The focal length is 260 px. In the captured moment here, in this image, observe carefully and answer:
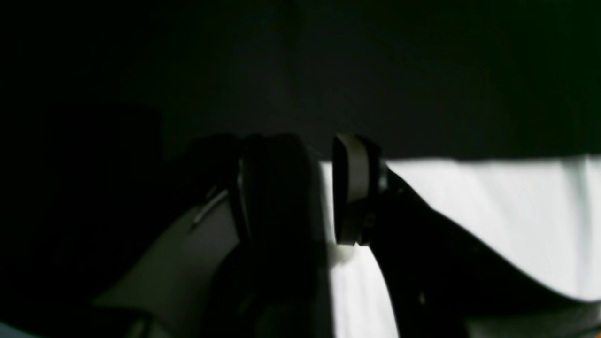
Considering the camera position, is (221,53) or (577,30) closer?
(221,53)

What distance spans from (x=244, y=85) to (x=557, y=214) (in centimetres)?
22.9

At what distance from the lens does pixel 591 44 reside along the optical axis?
0.230 metres

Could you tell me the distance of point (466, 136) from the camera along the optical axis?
17.4cm

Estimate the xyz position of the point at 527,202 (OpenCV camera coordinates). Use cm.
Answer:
(15.3, 2.1, 17.3)

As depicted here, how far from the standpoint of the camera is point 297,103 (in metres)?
0.153

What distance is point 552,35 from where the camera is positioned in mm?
218

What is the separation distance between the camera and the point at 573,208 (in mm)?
181

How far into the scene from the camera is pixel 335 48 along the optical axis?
165mm

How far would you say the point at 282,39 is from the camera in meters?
0.157

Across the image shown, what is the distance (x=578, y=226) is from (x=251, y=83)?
0.803 ft

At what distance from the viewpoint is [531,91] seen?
196mm

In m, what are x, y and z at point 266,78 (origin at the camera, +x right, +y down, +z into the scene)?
(-0.023, -0.055, 0.151)

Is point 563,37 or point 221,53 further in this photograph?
point 563,37

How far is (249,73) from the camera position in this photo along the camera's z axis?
0.490 ft

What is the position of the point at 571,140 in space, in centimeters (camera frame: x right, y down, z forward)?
(20.7, -2.5, 19.5)

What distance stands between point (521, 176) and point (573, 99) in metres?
0.098

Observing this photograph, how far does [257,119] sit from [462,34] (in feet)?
0.565

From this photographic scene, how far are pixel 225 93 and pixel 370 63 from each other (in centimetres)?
9.6

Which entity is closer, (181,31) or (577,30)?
(181,31)

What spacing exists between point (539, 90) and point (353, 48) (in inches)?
6.20
